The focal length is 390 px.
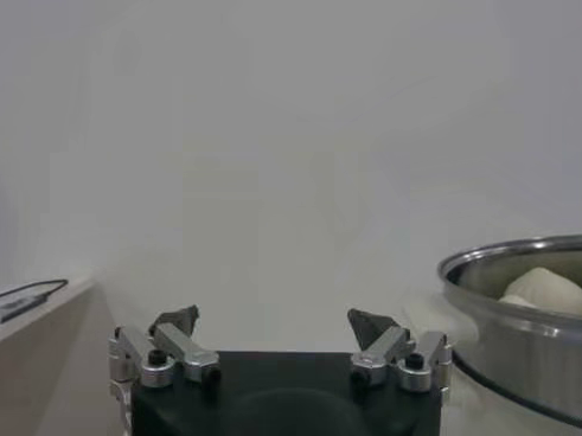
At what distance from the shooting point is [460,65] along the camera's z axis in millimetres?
655

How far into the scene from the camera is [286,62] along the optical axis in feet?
2.108

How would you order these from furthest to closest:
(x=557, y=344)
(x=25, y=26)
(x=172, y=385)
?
1. (x=25, y=26)
2. (x=557, y=344)
3. (x=172, y=385)

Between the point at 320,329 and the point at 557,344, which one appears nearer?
the point at 557,344

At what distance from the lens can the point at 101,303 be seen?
673 mm

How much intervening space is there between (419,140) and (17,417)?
34.93 inches

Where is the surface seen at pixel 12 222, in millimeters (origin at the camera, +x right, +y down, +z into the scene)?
(-495, 7, 651)

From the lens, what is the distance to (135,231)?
66.2 centimetres

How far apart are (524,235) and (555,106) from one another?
0.216 metres

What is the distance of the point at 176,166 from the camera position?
65.3cm

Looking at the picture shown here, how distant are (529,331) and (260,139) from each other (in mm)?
486

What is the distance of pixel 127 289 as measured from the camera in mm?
673

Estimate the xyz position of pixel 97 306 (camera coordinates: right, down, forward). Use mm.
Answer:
(-348, 159, 674)

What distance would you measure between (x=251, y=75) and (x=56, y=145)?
35.7 centimetres

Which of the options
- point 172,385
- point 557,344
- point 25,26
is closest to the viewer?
point 172,385

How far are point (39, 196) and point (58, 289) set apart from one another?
0.658 ft

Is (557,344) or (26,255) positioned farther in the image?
(26,255)

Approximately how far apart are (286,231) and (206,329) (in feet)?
0.745

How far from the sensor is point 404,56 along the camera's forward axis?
65.0 centimetres

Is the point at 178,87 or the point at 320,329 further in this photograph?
the point at 320,329

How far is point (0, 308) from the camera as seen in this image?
465mm

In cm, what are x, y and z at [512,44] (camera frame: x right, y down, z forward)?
(35.6, -28.0, 65.5)

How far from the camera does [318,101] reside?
0.652 m
